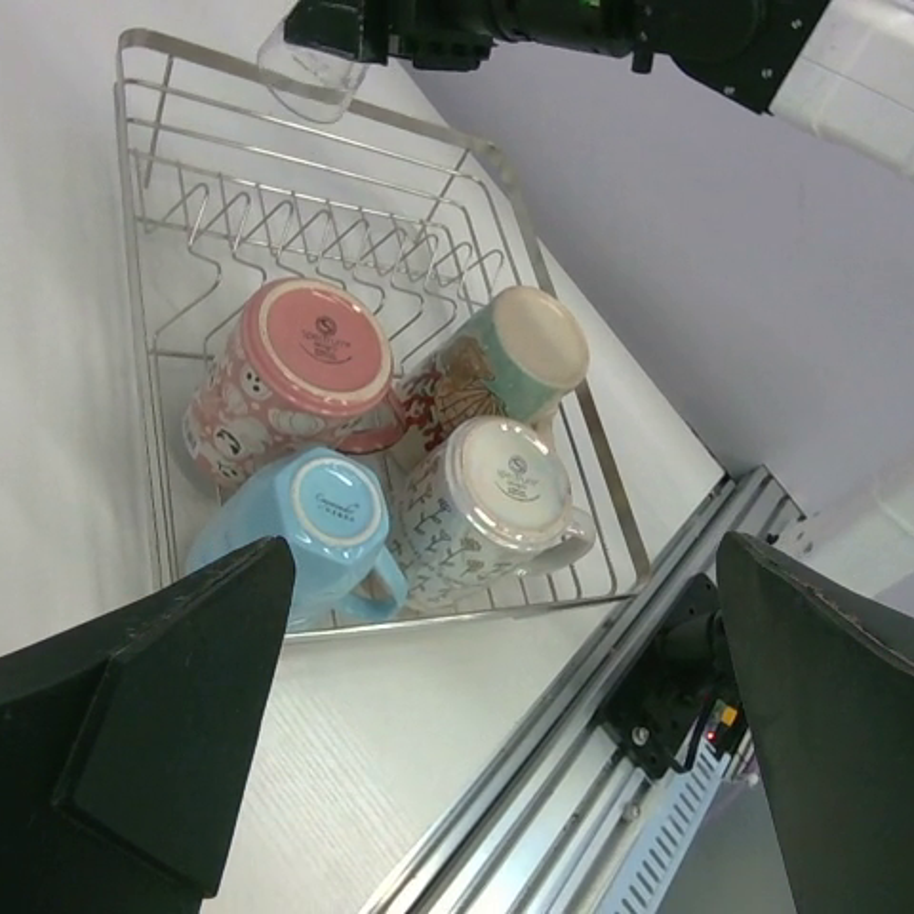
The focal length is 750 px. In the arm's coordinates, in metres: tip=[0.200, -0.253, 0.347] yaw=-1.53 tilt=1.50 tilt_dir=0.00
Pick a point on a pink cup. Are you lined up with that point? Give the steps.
Pink cup: pixel (299, 376)
Where the gripper would land, going straight down: (163, 812)
Offset right in the image ≈ -0.010 m (measured in the arm's xy plane; from this camera angle, the point appears right of the landing spot)
Offset up in the image ≈ 0.180 m
Image right, in the arm's axes = (cos(yaw), sin(yaw)) = (cos(-1.53), sin(-1.53)) = (0.041, -0.999)
Image up, in the arm's axes = (-sin(yaw), cos(yaw)) = (0.999, 0.041)
Move = offset right × image right + offset up × image up = -0.010 × (0.041, -0.999) + 0.180 × (0.999, 0.041) = (0.179, 0.017) m
New position = tip + move = (0.200, -0.253) + (0.179, 0.017) = (0.379, -0.236) m
Length of the move = √(0.179² + 0.017²) = 0.180 m
Lined up (within 0.02 m)? 0.180 ≥ 0.02, so no
